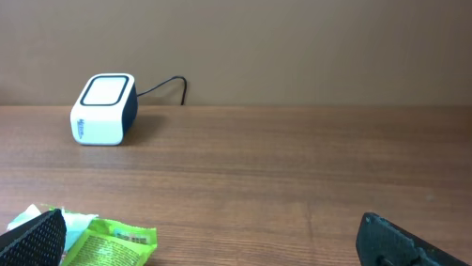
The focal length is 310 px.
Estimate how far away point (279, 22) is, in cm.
55.3
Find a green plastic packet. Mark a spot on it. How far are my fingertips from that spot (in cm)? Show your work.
Where the fingertips would meet: pixel (210, 226), depth: about 9.5 cm
Green plastic packet: pixel (106, 257), depth: about 26.1 cm
Forward = object depth - fingertip depth = 26.1 - 9.5 = 16.6 cm
Right of the fingertips: about -9.0 cm
Down from the fingertips: about 8.8 cm
Distance = sqrt(forward^2 + right^2 + down^2) = sqrt(16.6^2 + (-9.0)^2 + 8.8^2) = 20.8 cm
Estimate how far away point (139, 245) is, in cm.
27.8
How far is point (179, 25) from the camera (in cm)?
57.6
